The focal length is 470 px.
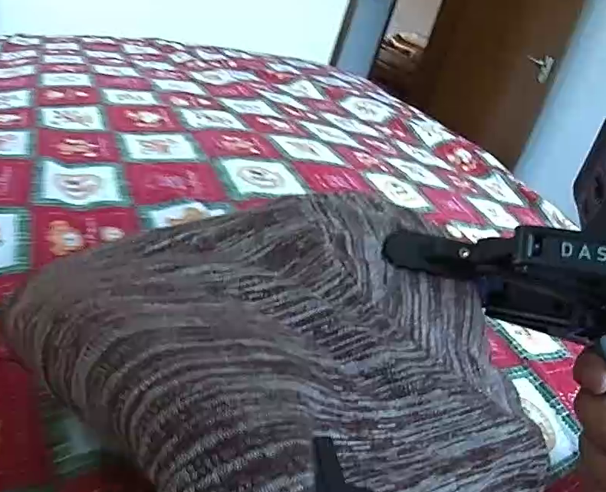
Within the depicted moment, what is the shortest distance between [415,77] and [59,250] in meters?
3.01

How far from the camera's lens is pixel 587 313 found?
0.20m

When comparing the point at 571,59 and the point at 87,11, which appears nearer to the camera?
the point at 87,11

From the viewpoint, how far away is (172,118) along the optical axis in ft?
2.04

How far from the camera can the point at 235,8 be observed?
201.6cm

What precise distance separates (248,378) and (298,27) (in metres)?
2.41

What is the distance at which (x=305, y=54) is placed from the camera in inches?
91.89

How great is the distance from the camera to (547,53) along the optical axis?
211.2cm

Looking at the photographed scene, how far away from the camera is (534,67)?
2184 mm

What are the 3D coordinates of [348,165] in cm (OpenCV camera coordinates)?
(6.2, -11.0, 62.9)

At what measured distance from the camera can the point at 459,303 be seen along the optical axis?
217mm

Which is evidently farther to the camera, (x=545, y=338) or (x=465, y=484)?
(x=545, y=338)

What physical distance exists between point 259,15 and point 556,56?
4.963ft

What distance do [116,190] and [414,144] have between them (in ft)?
1.98

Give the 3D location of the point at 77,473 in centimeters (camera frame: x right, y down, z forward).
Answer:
(-10.5, 10.3, 18.1)

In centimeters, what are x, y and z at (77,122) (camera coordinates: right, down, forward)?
(-28.2, -17.0, 54.0)

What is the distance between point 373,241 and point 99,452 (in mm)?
167

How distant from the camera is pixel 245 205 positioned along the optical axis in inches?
17.93

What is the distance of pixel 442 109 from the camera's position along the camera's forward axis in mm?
2751

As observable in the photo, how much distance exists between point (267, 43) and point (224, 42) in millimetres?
227

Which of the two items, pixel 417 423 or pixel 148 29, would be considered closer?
pixel 417 423

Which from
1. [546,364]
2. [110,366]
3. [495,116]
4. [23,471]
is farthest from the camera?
[495,116]

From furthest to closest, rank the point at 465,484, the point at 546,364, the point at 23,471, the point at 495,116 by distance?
the point at 495,116 → the point at 546,364 → the point at 23,471 → the point at 465,484
